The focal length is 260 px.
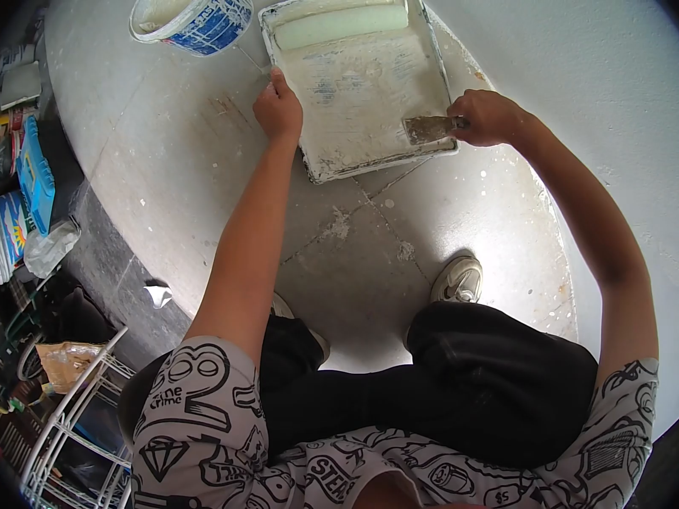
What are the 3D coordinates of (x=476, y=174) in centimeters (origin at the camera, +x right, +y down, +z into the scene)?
(27.7, -16.3, 45.8)

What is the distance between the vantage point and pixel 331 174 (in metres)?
0.459

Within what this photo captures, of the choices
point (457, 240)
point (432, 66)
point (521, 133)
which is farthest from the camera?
point (457, 240)

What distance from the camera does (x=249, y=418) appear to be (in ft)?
0.593

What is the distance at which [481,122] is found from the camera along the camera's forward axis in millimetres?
284

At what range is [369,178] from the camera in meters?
0.479

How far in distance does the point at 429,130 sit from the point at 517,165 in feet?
0.768

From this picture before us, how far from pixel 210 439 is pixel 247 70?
57.4cm

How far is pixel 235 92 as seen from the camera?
16.56 inches

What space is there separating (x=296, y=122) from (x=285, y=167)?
8.1 cm

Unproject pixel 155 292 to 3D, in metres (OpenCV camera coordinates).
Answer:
(-0.561, 0.115, 0.646)

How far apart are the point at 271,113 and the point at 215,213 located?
0.929 ft

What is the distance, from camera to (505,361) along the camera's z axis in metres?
0.186

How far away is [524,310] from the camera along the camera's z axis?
23.11 inches

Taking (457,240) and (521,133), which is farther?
(457,240)

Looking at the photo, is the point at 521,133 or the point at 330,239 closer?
the point at 521,133

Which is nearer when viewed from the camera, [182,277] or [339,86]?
[339,86]

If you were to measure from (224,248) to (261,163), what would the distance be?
0.432 ft

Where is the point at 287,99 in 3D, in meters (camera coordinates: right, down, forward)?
(-0.081, -0.241, 0.348)

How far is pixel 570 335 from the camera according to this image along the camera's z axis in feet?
2.077

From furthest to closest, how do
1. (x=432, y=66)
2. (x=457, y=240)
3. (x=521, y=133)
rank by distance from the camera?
(x=457, y=240) > (x=432, y=66) > (x=521, y=133)

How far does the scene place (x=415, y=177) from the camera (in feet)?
1.551

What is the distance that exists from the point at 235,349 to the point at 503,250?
0.580 m
